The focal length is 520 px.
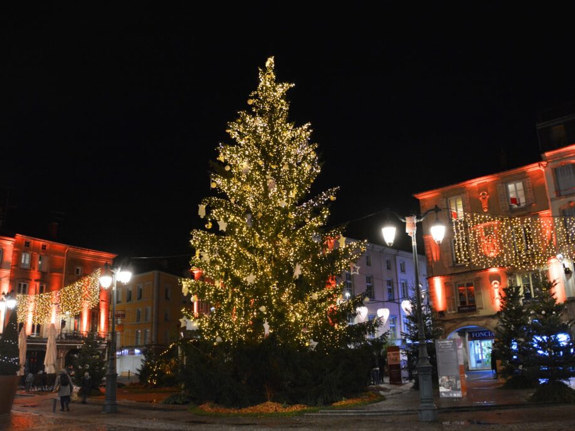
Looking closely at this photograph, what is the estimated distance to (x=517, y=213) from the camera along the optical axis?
38.8 m

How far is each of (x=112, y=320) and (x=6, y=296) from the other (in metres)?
9.87

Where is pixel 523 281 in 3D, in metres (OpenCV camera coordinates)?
(17.42, 4.85, 38.20)

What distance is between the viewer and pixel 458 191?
1653 inches

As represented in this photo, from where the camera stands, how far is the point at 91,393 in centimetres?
2978

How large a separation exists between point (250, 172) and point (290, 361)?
7.16 meters

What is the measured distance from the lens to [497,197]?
3992 cm

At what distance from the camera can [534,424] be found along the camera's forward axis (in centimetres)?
1165

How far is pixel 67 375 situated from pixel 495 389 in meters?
17.6

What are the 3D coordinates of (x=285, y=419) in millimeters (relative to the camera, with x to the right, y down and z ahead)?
(-55, 6054, 15545)

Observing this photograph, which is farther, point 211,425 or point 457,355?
point 457,355

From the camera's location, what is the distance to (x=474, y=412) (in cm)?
1513

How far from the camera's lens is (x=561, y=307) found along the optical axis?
63.5 ft

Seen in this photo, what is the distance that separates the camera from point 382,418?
14.7 meters

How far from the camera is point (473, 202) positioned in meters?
41.1

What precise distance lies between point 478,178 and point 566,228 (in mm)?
7568

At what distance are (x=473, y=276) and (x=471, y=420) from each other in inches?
1130

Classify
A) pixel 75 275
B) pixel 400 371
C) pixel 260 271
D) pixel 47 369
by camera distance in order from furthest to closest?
pixel 75 275, pixel 47 369, pixel 400 371, pixel 260 271

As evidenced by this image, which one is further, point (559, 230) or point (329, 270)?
point (559, 230)

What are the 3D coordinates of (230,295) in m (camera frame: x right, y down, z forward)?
(-2.05, 2.84, 18.76)

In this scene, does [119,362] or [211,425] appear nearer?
[211,425]

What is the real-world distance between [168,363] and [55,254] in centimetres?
3868

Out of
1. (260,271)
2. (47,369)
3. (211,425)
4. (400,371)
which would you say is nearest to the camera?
(211,425)
